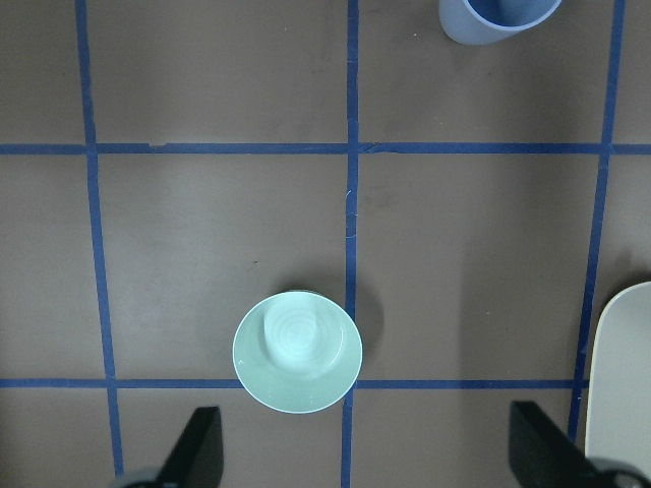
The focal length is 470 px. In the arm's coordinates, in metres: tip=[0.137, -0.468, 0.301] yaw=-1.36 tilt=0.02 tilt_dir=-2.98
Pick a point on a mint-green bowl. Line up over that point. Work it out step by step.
Mint-green bowl: at (297, 352)
Going straight down, the gripper lands at: (340, 263)
Gap right in the image ≈ -0.045 m
Gap up in the image ≈ -0.093 m
Image right, in the arm's axes = (cos(yaw), sin(yaw)) = (cos(-1.36), sin(-1.36)) = (0.209, -0.978)
Image up, in the arm's axes = (-sin(yaw), cos(yaw)) = (0.978, 0.209)
Move = gap right · image right + gap up · image up = -0.045 · (0.209, -0.978) + (-0.093) · (0.978, 0.209) = (-0.100, 0.025) m
Target = tip + move = (0.137, -0.468) + (-0.100, 0.025) = (0.037, -0.443) m
Distance to move = √((-0.100)² + 0.025²) = 0.103 m
Lined up before moving (within 0.02 m)? 0.103 ≥ 0.02, so no
